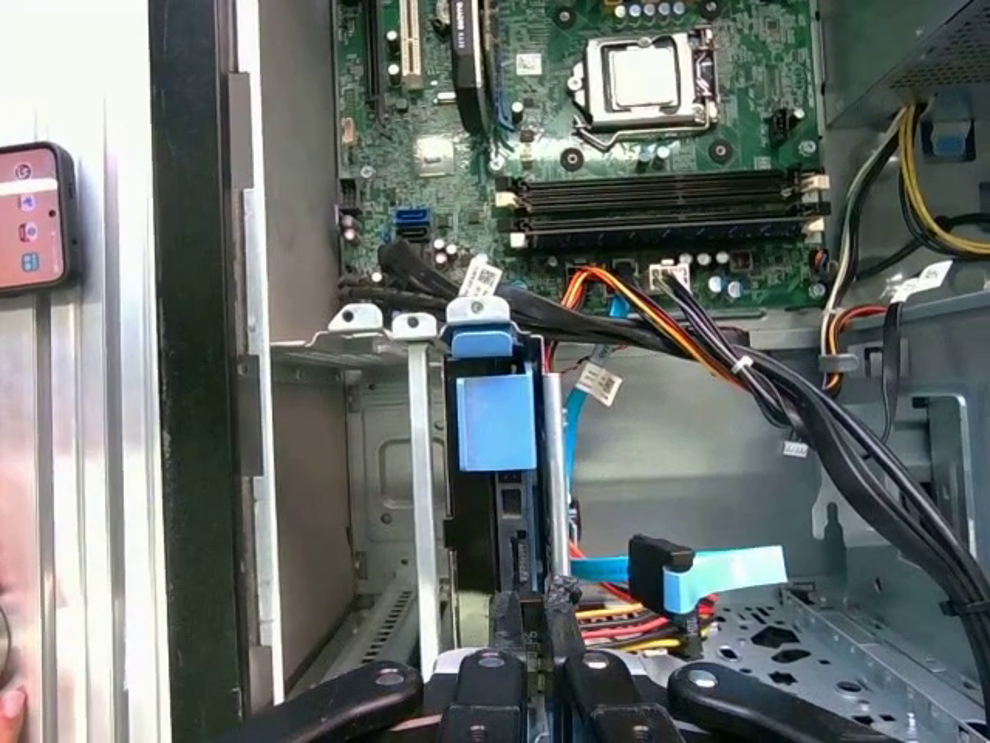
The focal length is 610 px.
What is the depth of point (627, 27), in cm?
31.2
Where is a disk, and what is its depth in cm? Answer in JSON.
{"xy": [497, 417], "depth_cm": 17.1}
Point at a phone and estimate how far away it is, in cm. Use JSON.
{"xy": [33, 217], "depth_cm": 32.6}
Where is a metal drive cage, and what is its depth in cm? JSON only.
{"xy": [365, 333], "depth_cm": 17.9}
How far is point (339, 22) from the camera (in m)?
0.321
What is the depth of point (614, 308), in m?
0.271
